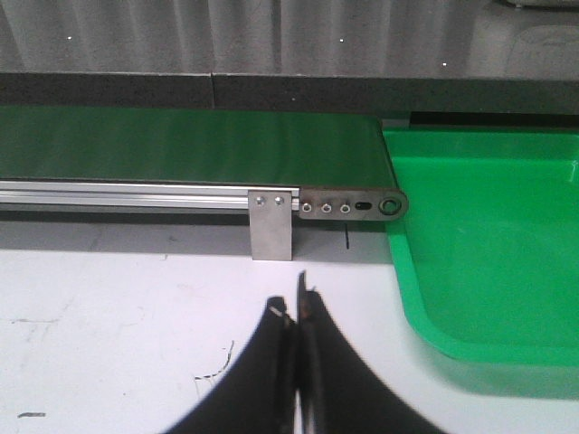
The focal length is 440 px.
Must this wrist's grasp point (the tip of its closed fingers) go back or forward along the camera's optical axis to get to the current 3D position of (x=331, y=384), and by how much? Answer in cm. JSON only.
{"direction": "back", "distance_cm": 4.3}

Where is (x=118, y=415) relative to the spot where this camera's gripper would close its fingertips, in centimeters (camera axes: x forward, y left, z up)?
(14.2, 10.0, -8.8)

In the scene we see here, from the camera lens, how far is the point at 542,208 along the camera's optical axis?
433 mm

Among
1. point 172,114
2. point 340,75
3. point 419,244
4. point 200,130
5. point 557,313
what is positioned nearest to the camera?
point 557,313

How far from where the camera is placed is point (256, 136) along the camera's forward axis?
1.351 feet

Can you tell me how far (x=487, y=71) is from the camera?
1.621ft

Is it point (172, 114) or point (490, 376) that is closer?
point (490, 376)

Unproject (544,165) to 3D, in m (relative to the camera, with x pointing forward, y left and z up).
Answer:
(0.506, -0.290, 0.046)

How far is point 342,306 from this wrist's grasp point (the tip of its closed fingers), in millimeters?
218

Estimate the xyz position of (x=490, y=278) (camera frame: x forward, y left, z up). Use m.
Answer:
(0.350, -0.159, -0.056)

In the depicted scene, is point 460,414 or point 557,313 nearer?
point 460,414

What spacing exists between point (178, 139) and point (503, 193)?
32.7cm

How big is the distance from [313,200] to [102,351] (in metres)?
0.18

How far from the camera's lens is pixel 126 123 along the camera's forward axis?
1.423 feet

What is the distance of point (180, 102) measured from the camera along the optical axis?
507 millimetres

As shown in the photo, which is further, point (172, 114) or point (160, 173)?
point (172, 114)

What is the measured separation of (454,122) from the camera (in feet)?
1.69

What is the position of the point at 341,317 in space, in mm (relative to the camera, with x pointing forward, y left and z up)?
(319, -39, -80)

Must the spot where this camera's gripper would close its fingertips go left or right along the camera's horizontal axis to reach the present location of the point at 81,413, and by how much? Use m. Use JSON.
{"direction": "left", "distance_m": 0.121}

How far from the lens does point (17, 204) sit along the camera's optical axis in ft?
1.18

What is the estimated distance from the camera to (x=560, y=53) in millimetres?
561

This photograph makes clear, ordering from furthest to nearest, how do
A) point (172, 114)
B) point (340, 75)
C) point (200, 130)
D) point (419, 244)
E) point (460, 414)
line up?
point (340, 75)
point (172, 114)
point (200, 130)
point (419, 244)
point (460, 414)

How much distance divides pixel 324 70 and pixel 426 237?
0.725 feet

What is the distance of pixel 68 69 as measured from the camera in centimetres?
50.2

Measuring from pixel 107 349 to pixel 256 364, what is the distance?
9.97 inches

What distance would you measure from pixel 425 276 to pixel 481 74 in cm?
25.8

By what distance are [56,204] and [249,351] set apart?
324mm
